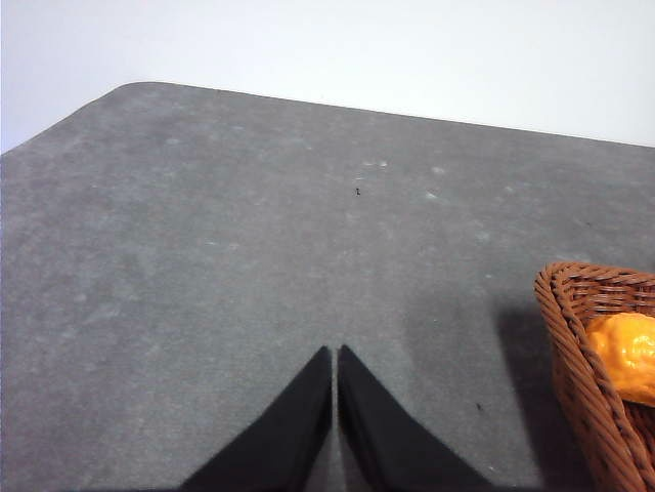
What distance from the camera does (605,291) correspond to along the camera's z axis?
0.288 meters

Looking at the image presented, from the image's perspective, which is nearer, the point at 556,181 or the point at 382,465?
the point at 382,465

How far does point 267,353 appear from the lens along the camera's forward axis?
0.936 feet

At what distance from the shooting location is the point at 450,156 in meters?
0.608

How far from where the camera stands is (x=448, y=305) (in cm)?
34.7

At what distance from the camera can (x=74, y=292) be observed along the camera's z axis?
30.8cm

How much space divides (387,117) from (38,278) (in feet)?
1.756

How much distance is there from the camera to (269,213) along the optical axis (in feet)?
1.403

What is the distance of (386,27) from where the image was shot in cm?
66.2

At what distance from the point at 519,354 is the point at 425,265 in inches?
4.16

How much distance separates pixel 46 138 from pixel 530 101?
0.652 metres

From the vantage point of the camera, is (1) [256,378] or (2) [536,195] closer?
(1) [256,378]

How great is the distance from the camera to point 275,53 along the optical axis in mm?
689

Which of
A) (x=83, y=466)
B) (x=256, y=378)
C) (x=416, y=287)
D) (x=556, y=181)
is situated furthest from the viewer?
(x=556, y=181)

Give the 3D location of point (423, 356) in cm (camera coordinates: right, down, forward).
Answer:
(5.3, 7.1, 29.9)

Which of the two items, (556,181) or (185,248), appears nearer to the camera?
(185,248)

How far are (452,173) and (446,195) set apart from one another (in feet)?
0.213

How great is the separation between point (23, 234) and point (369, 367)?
11.04 inches

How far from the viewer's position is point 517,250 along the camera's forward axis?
42.6 cm

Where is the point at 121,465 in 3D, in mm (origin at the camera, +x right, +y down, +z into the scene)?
(-101, 102, 216)

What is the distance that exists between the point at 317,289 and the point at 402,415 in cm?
25.5

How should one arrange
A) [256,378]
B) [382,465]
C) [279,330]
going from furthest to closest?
[279,330], [256,378], [382,465]

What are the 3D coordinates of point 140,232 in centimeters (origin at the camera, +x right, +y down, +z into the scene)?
(-16.1, -1.1, 37.5)
